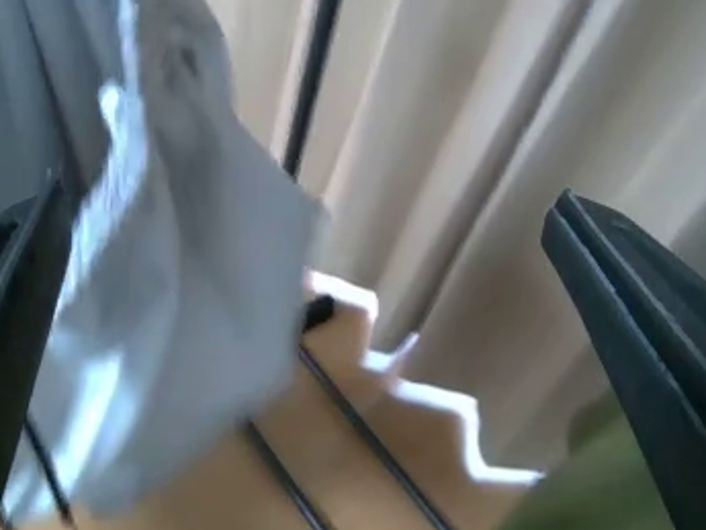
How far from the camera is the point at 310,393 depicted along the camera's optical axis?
1.143 m

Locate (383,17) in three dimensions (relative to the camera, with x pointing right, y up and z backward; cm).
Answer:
(3.9, 33.3, -89.7)

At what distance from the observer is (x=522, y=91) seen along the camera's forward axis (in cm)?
80.1

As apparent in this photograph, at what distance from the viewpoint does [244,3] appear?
1.021m

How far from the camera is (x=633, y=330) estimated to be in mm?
141

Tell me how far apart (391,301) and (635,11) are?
635 mm

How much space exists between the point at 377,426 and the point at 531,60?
636 millimetres

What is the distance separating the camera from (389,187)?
3.177 feet

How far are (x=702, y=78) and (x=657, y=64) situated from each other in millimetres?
41

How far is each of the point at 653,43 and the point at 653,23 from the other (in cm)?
1.8

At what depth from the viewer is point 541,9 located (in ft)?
2.353

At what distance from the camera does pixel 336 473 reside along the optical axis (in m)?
1.071

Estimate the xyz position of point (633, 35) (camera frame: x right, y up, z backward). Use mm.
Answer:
(256, 213, -646)

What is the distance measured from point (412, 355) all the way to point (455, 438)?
15.8 centimetres

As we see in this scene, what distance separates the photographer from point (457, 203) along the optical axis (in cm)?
95.4

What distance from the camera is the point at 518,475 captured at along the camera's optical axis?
1.127 meters

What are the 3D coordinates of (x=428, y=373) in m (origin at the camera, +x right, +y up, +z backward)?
(0.126, -0.187, -1.191)
